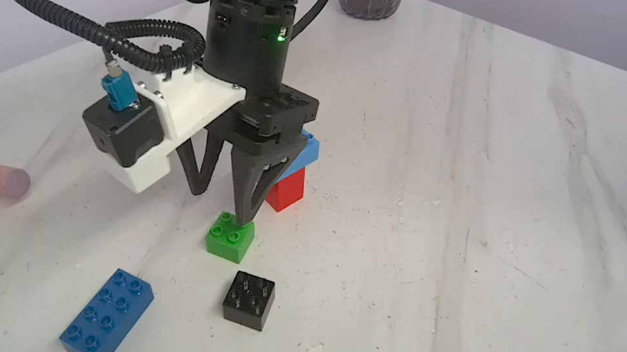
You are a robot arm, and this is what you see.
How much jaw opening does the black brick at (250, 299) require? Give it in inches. 1.4 in
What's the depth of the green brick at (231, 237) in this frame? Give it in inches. 14.9 in
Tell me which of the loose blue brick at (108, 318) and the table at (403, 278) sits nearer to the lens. the loose blue brick
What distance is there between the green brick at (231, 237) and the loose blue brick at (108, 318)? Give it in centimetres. 11.3 cm
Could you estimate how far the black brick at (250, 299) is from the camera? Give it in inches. 13.3 in
